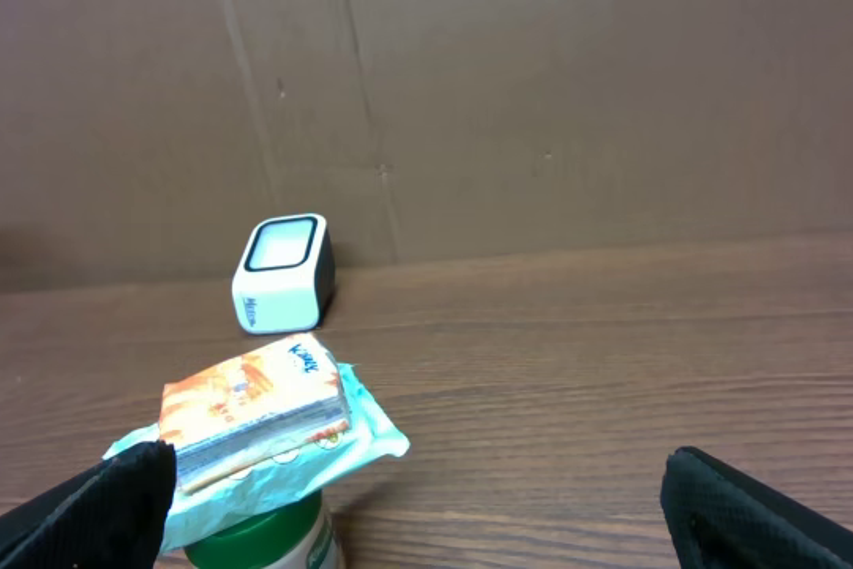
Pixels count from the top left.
<question>In a re-render with exponential distance fog, which would show weaker contrast, the green-lidded jar @ (283, 539) or the white barcode scanner @ (283, 283)?</question>
<answer>The white barcode scanner.</answer>
<question>If a grayscale depth render shows close things white and distant things black, which would be blacker, the green-lidded jar @ (283, 539) or the white barcode scanner @ (283, 283)?</question>
<answer>The white barcode scanner.</answer>
<question>Would the NumPy slice img[:, :img.shape[1] // 2] include the packet @ (286, 476)?</question>
<answer>Yes.</answer>
